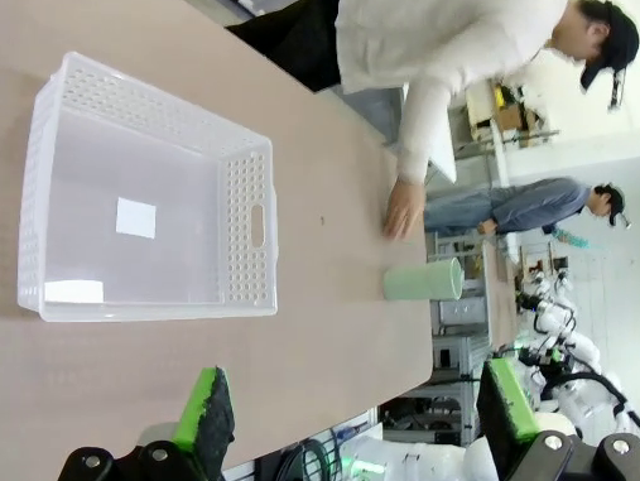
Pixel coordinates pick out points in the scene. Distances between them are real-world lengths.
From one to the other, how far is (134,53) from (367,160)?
23.41 inches

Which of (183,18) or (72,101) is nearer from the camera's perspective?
(72,101)

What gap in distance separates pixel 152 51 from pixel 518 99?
444.3 cm

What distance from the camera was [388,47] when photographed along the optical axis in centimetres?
103.7

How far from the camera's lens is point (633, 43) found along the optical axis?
879 mm

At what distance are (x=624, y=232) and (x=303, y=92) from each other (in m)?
4.602

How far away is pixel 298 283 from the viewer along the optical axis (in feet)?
2.267

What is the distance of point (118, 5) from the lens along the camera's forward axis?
0.435 meters

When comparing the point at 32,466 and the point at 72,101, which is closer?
the point at 32,466

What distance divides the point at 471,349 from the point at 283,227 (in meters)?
2.130

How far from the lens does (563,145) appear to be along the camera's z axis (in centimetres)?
409.3

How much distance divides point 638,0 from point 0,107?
4.575 m

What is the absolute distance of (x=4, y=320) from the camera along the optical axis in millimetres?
311

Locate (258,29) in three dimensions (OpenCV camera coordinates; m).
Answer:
(-0.192, -0.634, 1.274)

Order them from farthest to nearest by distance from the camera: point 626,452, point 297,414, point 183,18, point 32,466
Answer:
1. point 297,414
2. point 183,18
3. point 32,466
4. point 626,452

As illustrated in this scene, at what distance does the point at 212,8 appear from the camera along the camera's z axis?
5.938 feet

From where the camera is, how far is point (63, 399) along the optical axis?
34.6 centimetres

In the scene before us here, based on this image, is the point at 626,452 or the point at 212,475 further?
the point at 212,475

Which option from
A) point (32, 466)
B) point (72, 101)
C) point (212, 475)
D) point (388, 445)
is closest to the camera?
point (212, 475)

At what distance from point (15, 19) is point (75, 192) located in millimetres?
182

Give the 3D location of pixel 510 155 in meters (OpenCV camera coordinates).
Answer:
(1.954, -0.869, 4.368)

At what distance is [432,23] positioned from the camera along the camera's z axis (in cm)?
94.9

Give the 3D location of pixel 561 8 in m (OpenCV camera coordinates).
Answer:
(0.563, -0.549, 0.875)
